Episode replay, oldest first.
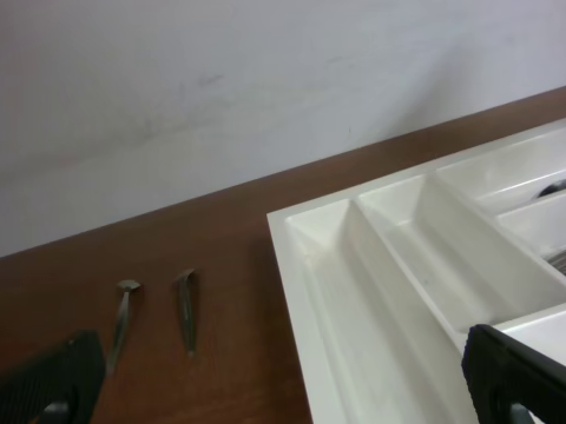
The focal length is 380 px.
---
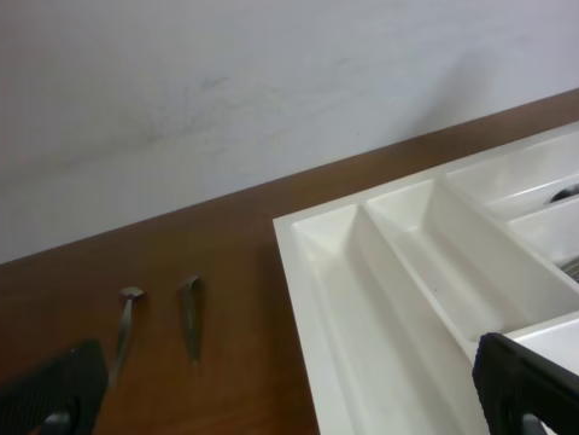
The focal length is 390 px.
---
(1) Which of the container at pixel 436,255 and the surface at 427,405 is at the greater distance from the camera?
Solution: the container at pixel 436,255
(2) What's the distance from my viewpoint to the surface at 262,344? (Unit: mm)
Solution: 334 millimetres
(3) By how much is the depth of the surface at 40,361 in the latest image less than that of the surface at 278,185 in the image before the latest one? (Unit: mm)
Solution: 183 millimetres
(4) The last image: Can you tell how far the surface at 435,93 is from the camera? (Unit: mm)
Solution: 590 millimetres
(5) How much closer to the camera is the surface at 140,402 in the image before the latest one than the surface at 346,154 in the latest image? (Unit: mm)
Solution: 312 millimetres
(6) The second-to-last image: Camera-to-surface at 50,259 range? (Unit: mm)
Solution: 588 millimetres
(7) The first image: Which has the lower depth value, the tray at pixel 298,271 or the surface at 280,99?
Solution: the tray at pixel 298,271
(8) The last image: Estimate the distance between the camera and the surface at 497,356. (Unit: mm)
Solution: 85 millimetres
